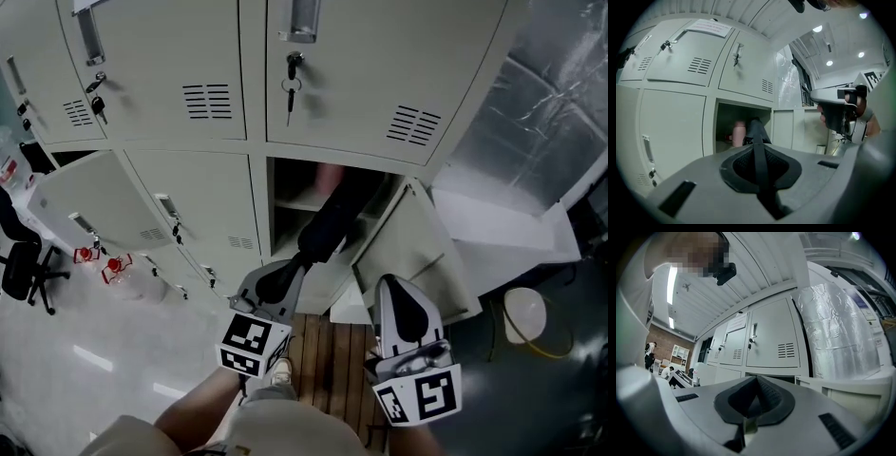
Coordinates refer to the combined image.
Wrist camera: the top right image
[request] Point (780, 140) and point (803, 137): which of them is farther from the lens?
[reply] point (780, 140)
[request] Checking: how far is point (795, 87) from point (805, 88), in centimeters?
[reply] 287.8
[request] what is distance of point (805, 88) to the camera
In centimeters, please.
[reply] 257.0
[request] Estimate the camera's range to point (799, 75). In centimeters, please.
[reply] 275.5
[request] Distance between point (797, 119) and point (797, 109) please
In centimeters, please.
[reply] 3.8
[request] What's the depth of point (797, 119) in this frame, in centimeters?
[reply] 24.6
